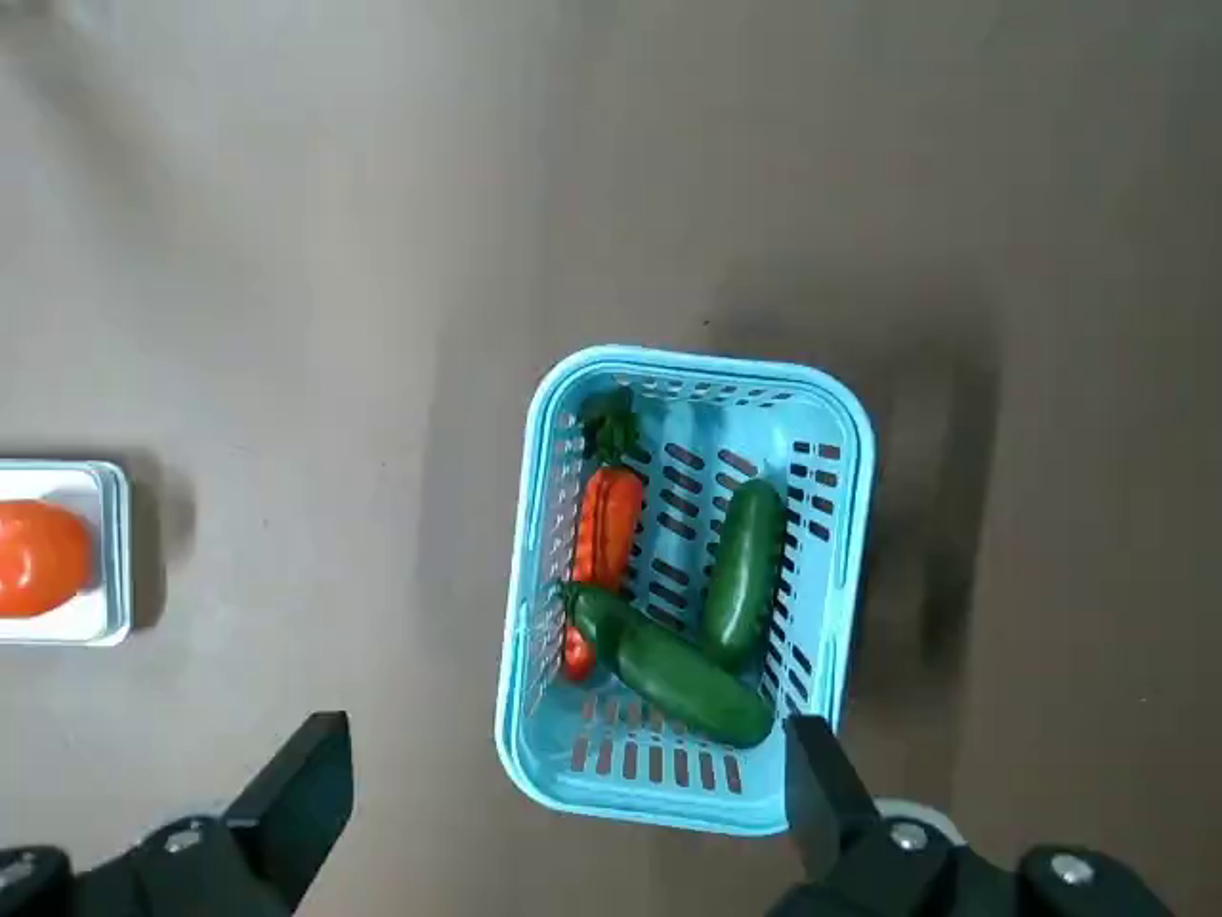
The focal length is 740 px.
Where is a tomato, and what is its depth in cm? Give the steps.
Location: (41, 556)
Edge pixels: (47, 505), (47, 612)
Apparent span = 612 − 505 = 107 px
True span ≈ 7.6 cm
Distance = focal length × true span / apparent span = 740 × 7.6 / 107 = 52.6 cm
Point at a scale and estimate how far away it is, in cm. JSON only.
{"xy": [113, 553], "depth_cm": 57.1}
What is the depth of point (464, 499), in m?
0.586
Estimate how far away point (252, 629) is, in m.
0.599
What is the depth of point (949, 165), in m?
0.554
